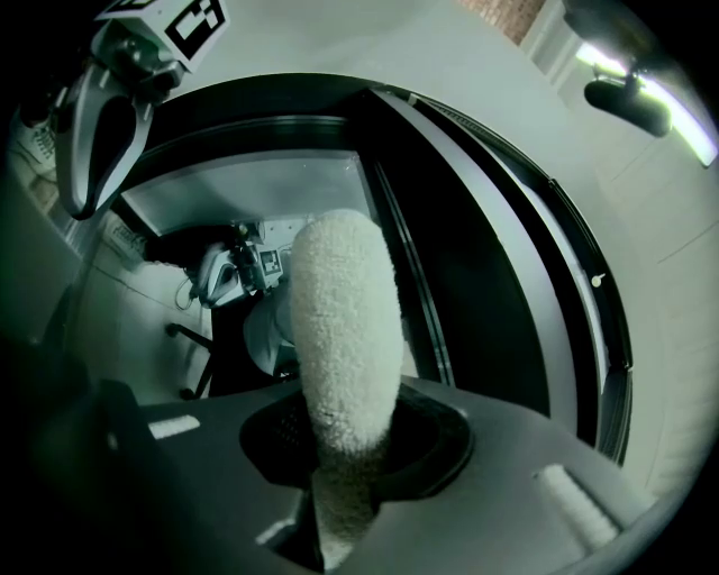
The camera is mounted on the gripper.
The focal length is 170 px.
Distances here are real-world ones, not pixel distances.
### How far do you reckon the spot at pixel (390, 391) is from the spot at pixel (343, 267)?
Roughly 2.2in.

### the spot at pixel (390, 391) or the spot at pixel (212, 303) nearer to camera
I'd say the spot at pixel (390, 391).

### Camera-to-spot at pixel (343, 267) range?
Roughly 2.4in.

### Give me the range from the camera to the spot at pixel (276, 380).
Close to 17.5in.

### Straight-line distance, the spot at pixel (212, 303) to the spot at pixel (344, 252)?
That's roughly 10.4in.

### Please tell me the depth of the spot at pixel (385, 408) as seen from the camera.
Maybe 2.5in.

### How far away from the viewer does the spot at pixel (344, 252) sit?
I'd say 2.4in.

